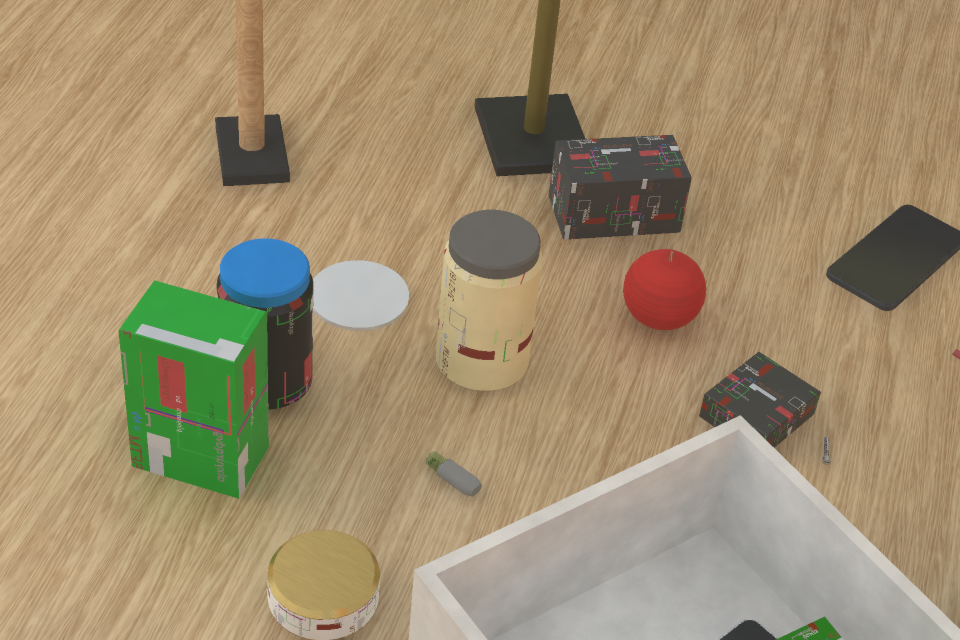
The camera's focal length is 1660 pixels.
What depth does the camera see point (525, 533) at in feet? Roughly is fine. 4 ft
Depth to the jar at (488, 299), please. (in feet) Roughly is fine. 5 ft
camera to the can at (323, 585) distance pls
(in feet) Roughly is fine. 4 ft
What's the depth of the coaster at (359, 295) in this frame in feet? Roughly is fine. 5 ft
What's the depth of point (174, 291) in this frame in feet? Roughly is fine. 4 ft
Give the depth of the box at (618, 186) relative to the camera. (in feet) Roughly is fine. 5 ft
